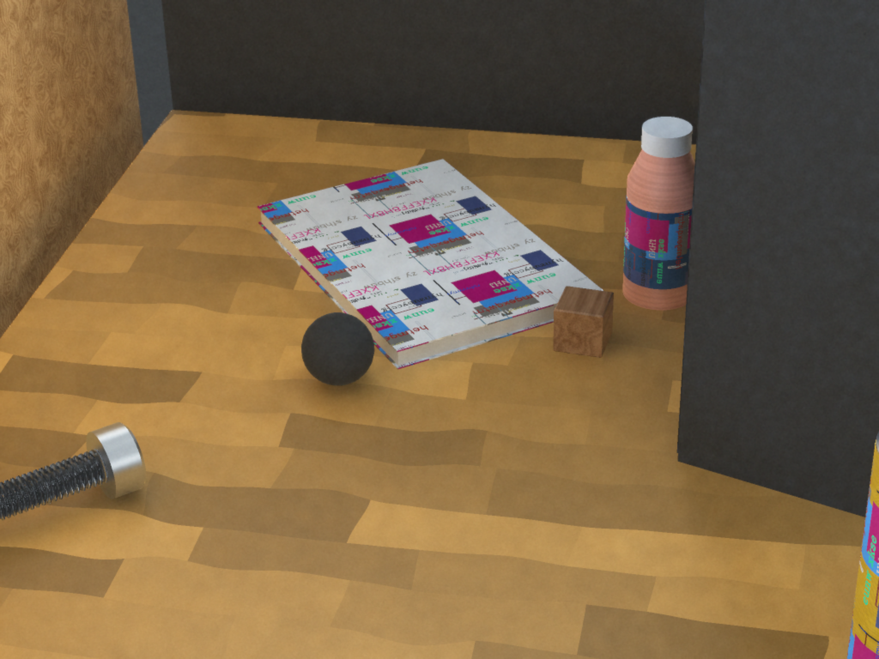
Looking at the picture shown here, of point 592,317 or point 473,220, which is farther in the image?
point 473,220

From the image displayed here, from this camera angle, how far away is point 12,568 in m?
0.919

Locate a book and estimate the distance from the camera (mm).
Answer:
(422, 260), 1155 mm

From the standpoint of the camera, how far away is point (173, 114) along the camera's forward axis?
4.533 feet

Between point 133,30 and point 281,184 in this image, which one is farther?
point 133,30

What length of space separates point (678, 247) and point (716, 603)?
0.931 feet

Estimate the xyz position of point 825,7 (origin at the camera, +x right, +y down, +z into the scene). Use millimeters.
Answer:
(175, -146, 818)

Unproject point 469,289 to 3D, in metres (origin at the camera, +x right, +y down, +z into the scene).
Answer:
(0.019, -0.025, 1.123)

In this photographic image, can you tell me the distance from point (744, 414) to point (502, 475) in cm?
13.4

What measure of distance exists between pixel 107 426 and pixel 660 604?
307mm

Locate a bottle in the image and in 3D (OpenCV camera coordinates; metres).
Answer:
(659,216), at (0.133, -0.068, 1.088)

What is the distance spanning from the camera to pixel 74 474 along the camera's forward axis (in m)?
0.946

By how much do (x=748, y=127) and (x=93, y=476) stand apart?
0.384 meters

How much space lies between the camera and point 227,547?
0.931 m

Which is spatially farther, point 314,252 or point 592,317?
point 314,252

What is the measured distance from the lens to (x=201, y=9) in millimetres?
1377

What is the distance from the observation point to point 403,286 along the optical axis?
3.700ft

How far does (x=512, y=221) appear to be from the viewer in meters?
1.197

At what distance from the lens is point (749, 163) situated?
2.875ft
